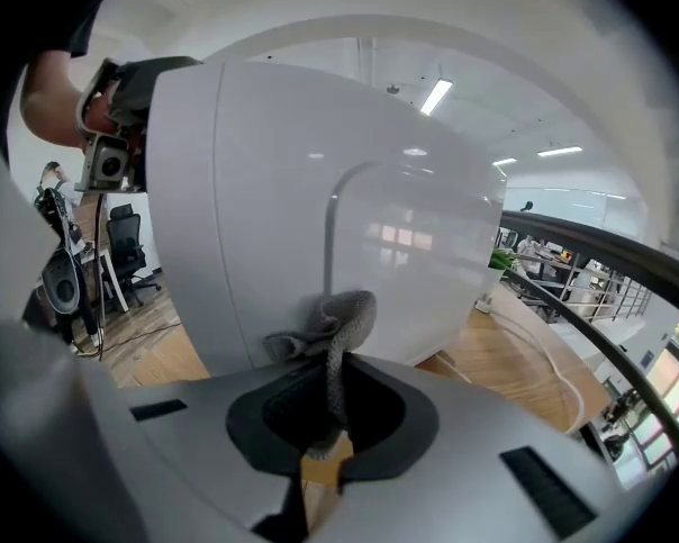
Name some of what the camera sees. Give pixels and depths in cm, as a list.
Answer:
- smooth white microwave (353, 187): 7.3 cm

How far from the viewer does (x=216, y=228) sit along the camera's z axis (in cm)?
5.6

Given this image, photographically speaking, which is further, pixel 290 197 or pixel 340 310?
pixel 340 310

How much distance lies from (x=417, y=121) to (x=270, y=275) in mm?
114

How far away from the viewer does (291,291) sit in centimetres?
8.1

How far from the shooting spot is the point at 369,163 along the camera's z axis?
71mm

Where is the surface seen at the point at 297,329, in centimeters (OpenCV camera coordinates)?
(-2.7, 3.8, 10.5)

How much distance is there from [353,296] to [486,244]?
0.578 ft

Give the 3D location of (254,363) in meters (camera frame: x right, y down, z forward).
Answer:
(-0.059, 0.064, 0.103)

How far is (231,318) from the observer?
0.238ft

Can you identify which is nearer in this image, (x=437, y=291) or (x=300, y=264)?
(x=300, y=264)

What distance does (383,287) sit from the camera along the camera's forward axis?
0.350 feet

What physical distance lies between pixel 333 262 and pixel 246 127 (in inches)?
2.69

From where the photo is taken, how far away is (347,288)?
10.8 centimetres

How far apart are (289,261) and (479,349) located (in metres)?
0.33

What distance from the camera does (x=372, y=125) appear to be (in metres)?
0.06

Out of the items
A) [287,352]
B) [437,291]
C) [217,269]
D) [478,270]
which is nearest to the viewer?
[217,269]

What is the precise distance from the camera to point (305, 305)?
100mm
